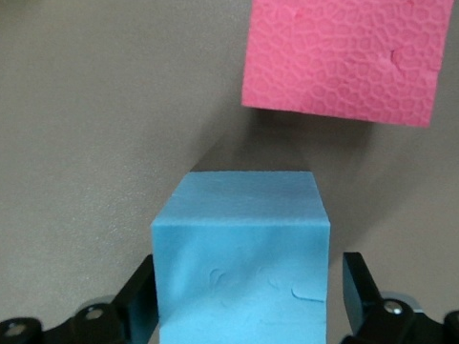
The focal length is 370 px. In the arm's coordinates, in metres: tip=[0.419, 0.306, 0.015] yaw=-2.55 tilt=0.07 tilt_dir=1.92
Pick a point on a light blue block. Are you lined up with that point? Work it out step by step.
Light blue block: pixel (241, 238)
Going straight down, the gripper lands at: (254, 265)
Error right in the image ≈ -0.001 m
Error up in the image ≈ 0.032 m
Image right, in the arm's axes = (cos(yaw), sin(yaw)) = (cos(-2.55), sin(-2.55)) = (-0.830, -0.558)
Image up, in the arm's axes = (-sin(yaw), cos(yaw)) = (0.558, -0.830)
Move = error right · image right + error up · image up = -0.001 · (-0.830, -0.558) + 0.032 · (0.558, -0.830) = (0.019, -0.026) m
Goal = tip + move = (0.419, 0.306) + (0.019, -0.026) = (0.438, 0.280) m
Distance to move = √(0.019² + (-0.026)²) = 0.032 m
Lined up (within 0.02 m)? 0.032 ≥ 0.02, so no
